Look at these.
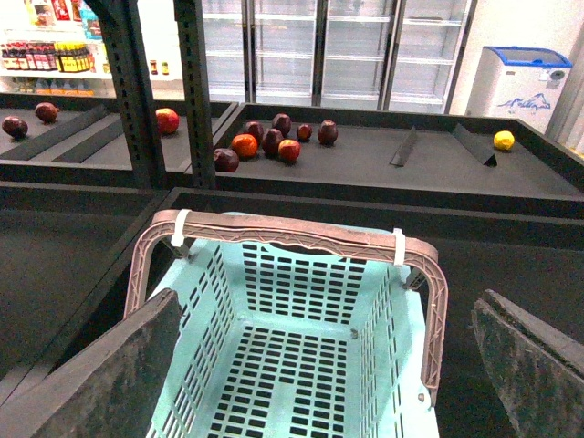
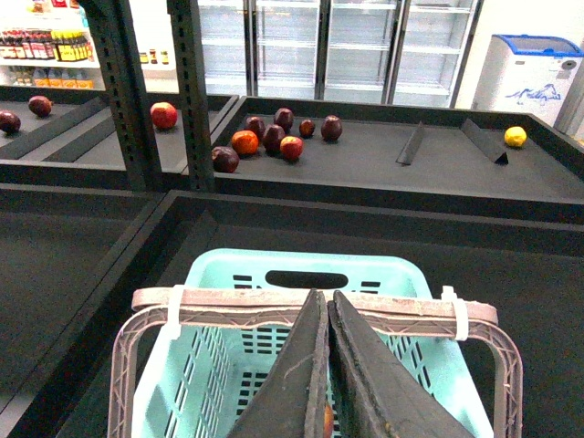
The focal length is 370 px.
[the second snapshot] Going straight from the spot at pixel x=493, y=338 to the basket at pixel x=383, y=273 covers 8.5 in.
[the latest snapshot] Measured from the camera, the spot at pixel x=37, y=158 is 46.3 in away.
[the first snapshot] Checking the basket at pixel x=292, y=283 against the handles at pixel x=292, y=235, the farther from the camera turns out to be the basket.
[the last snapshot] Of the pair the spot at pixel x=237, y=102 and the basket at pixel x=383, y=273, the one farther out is the spot at pixel x=237, y=102.
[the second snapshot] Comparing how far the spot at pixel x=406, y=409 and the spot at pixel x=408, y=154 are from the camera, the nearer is the spot at pixel x=406, y=409.
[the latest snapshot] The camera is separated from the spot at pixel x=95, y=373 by 20.8 in.
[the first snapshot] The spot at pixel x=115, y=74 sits 30.2 in from the camera.
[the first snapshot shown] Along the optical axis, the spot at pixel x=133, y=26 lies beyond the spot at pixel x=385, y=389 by 13.5 in.
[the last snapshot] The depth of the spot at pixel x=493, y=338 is 9.8 in.
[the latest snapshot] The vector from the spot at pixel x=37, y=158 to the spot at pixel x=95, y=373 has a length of 37.2 in.
